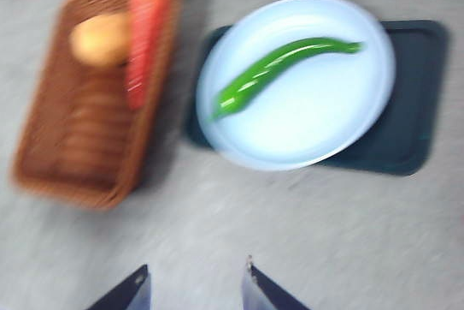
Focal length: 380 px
With a reach of 17 cm from the fingertips, would the gripper be unable to touch the plate at <325, 100> without moving the arm?
Yes
Locate the plate at <325, 100> first; is the carrot on its left or right side in the image?
Left
Determine whether a 90 cm forward translation of the gripper leaves the fingertips short of the point level with the carrot.
No
With respect to the pepper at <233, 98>, is the plate at <325, 100> on the right or the left as seen in the photo?
Right
With respect to the picture, does the pepper head down or up to reach the carrot?
Up
